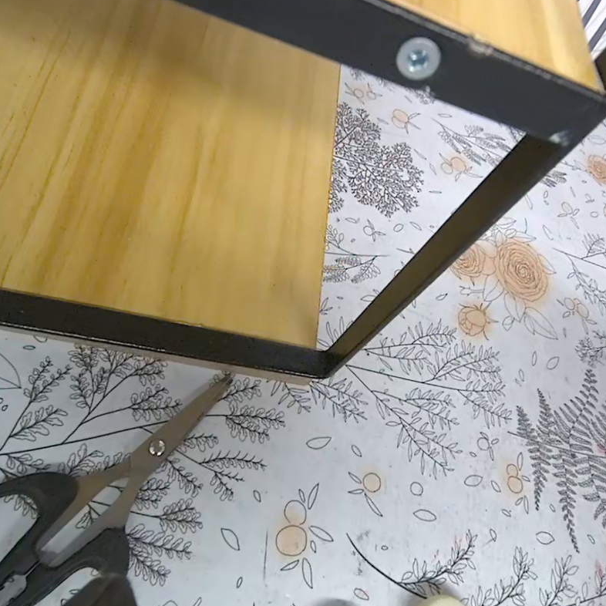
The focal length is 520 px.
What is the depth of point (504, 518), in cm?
25.2
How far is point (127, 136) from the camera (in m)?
0.239
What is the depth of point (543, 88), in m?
0.094
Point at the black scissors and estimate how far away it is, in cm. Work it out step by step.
Pixel: (60, 494)
Edges: (54, 472), (125, 572)
Size in the image = √((125 - 54)² + (572 - 472)²) = 123 px
Real size ≈ 4.1 cm
Distance from the camera = focal length × real size / size in the image = 520 × 4.1 / 123 = 17.3 cm
